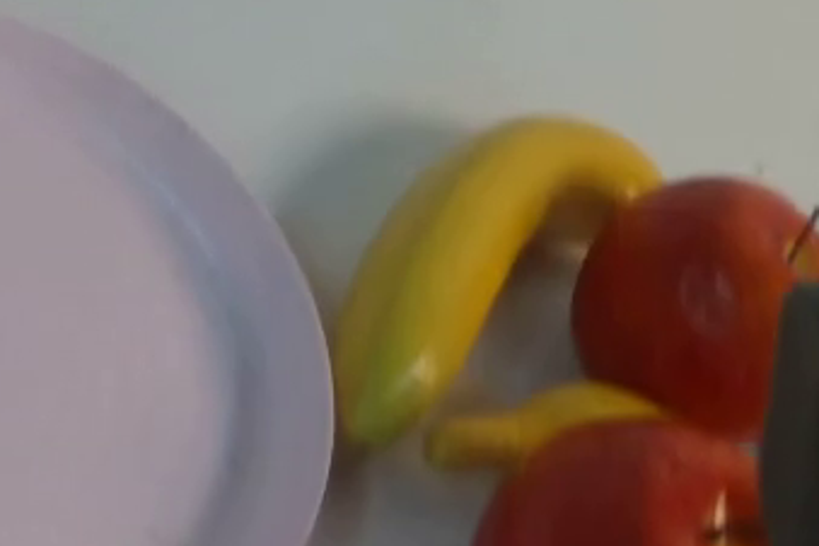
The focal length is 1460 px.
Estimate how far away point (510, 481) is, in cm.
33.9
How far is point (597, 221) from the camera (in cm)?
45.8
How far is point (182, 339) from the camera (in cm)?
36.2
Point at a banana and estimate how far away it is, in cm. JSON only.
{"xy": [436, 264], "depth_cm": 38.1}
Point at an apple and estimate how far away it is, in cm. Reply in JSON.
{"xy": [689, 271], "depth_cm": 39.5}
